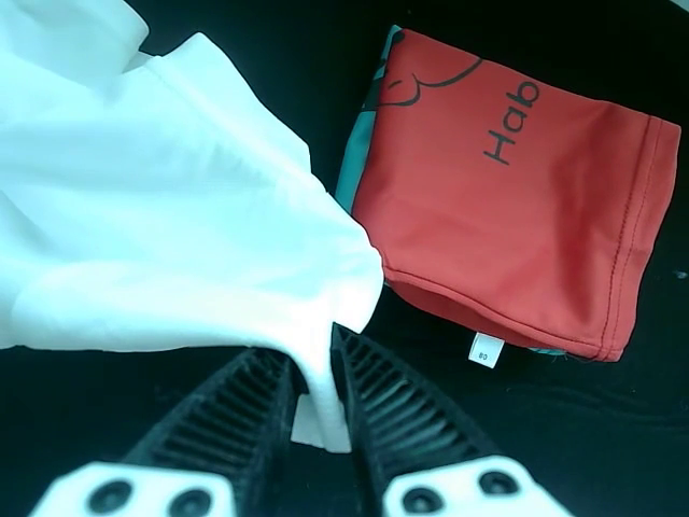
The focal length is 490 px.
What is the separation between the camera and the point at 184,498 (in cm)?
7.2

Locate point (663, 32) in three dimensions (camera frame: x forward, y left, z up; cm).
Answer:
(34.8, -23.2, 15.6)

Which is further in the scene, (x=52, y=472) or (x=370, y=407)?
(x=52, y=472)

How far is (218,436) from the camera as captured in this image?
8.8 cm

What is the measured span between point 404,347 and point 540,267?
3.26 inches

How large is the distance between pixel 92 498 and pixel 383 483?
0.043m

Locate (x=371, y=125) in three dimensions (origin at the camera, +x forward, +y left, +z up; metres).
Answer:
(0.261, -0.017, 0.067)

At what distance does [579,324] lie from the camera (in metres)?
0.244

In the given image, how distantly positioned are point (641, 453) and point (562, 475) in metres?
0.057

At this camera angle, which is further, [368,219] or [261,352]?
[368,219]

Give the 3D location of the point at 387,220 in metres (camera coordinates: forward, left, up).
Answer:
(0.230, -0.022, 0.015)

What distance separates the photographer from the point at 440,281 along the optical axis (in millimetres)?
228

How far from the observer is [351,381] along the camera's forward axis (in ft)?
0.348

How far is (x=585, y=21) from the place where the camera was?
0.332 m

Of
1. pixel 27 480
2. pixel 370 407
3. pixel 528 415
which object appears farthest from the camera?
pixel 528 415

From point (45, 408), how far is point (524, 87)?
29.2 cm

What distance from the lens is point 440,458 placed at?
84 millimetres

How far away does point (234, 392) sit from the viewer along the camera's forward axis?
100 mm

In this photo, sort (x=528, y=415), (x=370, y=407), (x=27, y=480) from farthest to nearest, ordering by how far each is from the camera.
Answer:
(x=528, y=415) → (x=27, y=480) → (x=370, y=407)

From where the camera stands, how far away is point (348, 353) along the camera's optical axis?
11.7 centimetres

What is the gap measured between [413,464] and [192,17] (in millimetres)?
262

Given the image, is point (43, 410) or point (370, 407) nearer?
point (370, 407)

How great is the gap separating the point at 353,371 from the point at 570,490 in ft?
0.788
